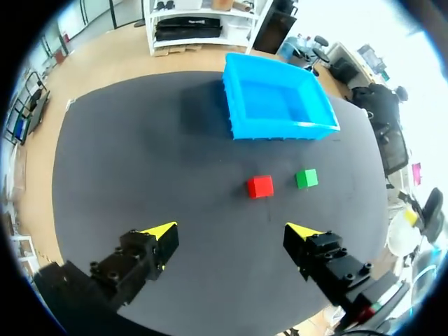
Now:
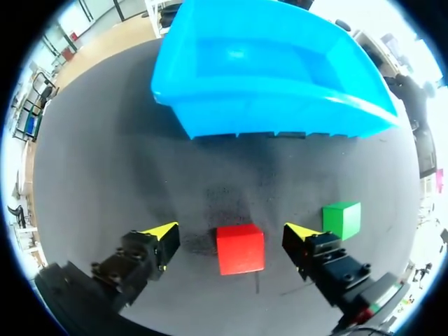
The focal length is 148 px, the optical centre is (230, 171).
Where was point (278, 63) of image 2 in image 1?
[268, 100]
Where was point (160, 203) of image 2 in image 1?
[218, 171]
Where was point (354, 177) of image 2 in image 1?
[312, 160]
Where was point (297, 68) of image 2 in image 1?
[279, 102]
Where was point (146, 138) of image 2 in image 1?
[206, 139]
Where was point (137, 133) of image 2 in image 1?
[199, 136]
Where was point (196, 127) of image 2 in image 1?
[239, 135]
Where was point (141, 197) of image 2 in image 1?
[206, 169]
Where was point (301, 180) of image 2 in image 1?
[282, 160]
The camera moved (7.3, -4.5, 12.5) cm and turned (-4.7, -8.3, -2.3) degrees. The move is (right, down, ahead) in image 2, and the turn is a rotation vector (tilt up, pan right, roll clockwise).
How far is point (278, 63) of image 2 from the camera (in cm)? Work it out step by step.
Match in image 1: (268, 100)
Lens distortion: too large to triangulate
Depth by eye ≈ 13.2 cm
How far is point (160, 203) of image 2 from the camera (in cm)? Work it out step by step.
Match in image 1: (218, 171)
Lens distortion: too large to triangulate
Depth by eye ≈ 11.0 cm
